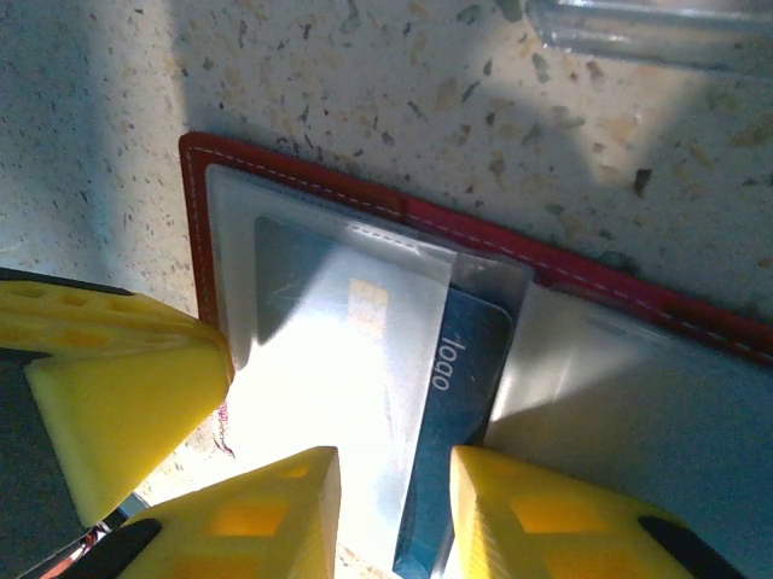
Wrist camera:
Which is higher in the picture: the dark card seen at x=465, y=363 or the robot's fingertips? In the picture, the dark card seen at x=465, y=363 appears higher than the robot's fingertips.
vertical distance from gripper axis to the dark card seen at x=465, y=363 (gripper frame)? Looks like 1.0 inches up.
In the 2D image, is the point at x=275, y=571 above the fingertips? No.
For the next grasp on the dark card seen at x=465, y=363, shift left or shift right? Should be right.
